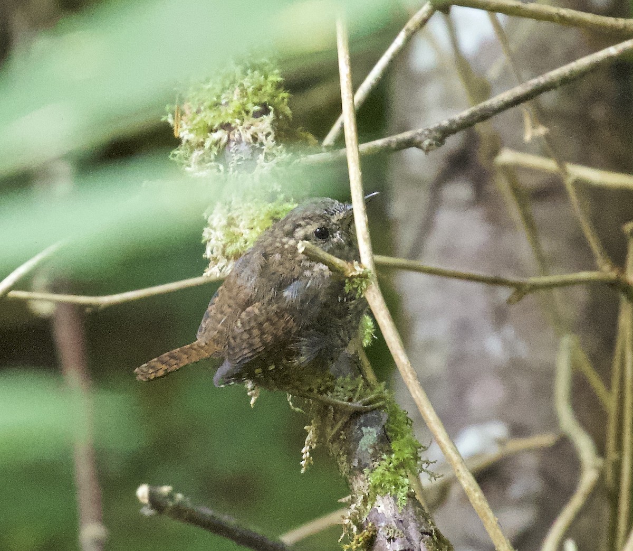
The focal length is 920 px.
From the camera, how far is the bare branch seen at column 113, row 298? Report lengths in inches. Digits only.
11.3

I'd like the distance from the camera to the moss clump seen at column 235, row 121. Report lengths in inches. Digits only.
11.1

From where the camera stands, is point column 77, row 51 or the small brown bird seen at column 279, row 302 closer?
point column 77, row 51

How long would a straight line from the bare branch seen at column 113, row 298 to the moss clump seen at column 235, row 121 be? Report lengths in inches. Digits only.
2.6

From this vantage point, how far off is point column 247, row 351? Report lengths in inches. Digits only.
9.7

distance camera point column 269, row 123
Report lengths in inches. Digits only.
11.0

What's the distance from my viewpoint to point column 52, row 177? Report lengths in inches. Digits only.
8.8

